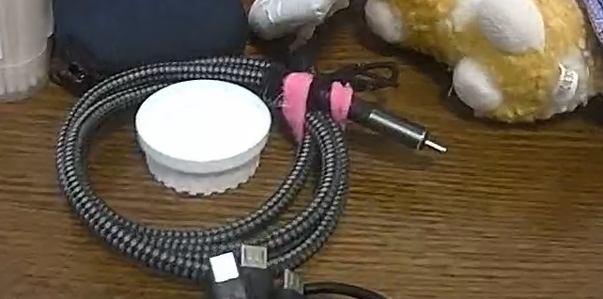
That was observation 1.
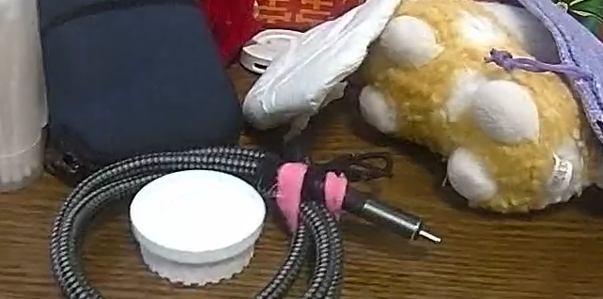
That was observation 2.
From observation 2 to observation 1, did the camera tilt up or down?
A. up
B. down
B
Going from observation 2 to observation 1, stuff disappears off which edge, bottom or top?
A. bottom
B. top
B
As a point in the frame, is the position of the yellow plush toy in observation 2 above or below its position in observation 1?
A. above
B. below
B
